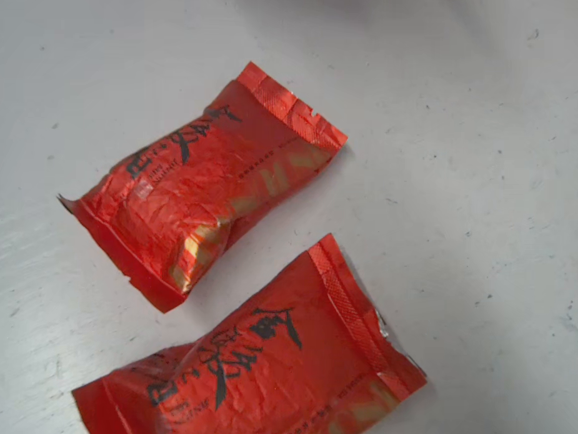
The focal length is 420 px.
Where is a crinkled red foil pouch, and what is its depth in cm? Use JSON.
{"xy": [189, 192], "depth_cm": 14.3}
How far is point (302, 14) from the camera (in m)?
0.205
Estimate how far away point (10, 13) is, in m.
0.198
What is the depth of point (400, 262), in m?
0.164
